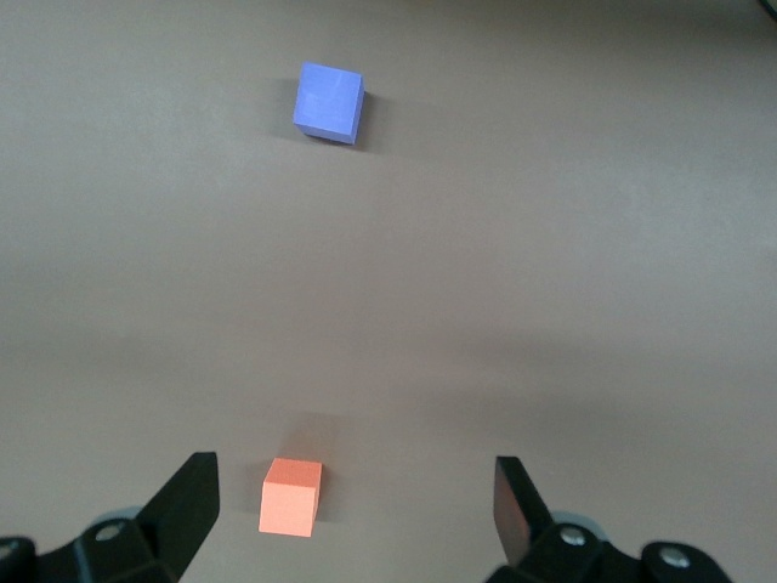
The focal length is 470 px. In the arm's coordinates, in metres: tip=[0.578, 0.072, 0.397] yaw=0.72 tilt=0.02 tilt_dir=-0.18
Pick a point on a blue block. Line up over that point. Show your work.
Blue block: pixel (330, 94)
Spot straight below the gripper: (374, 299)
Gap right in the picture ≈ -0.040 m
Gap up in the picture ≈ 0.216 m
Picture right, in the arm's axes = (cos(yaw), sin(yaw)) = (cos(0.72), sin(0.72)) = (0.752, 0.659)
Picture up, in the arm's axes = (-sin(yaw), cos(yaw)) = (-0.659, 0.752)
Move = gap right * picture right + gap up * picture up = -0.040 * (0.752, 0.659) + 0.216 * (-0.659, 0.752) = (-0.172, 0.136) m
Target = tip + move = (0.578, 0.072) + (-0.172, 0.136) = (0.406, 0.208) m
Length of the move = sqrt((-0.172)^2 + 0.136^2) = 0.219 m
Lined up before the move (within 0.02 m)? 0.219 >= 0.02, so no
